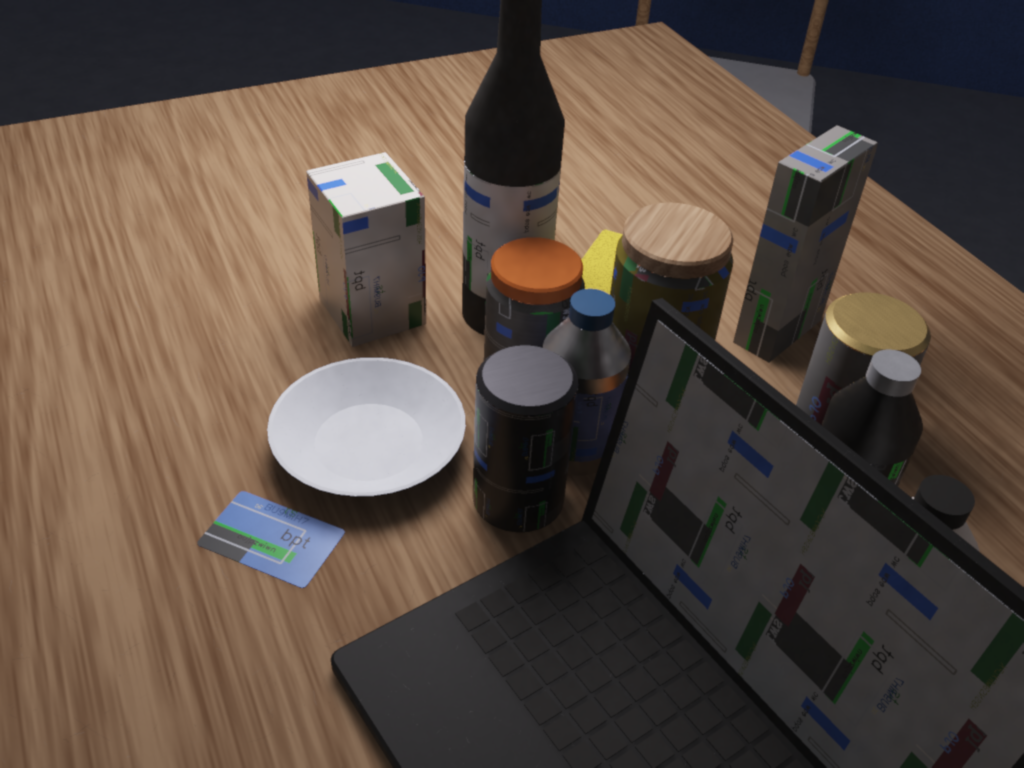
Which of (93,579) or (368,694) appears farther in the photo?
(93,579)

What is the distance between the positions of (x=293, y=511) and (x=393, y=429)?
10.3cm

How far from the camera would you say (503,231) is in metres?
0.791

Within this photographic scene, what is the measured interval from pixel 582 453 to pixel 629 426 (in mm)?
100

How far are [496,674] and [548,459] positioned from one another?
13.9cm

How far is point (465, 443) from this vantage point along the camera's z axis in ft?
2.533

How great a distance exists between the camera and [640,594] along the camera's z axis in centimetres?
66.1

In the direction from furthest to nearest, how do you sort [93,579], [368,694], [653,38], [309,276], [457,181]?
[653,38] → [457,181] → [309,276] → [93,579] → [368,694]

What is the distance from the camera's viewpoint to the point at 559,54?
1.284m

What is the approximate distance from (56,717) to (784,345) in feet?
2.005

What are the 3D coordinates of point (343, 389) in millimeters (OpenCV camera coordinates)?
(-132, 4, 793)

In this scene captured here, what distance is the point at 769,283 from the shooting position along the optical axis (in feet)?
2.678

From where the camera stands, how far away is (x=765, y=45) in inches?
134.32

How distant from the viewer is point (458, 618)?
64.2cm

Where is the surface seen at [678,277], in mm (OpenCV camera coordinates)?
(117, -75, 711)

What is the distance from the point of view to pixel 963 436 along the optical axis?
31.61 inches

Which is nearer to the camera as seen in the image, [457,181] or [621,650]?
[621,650]

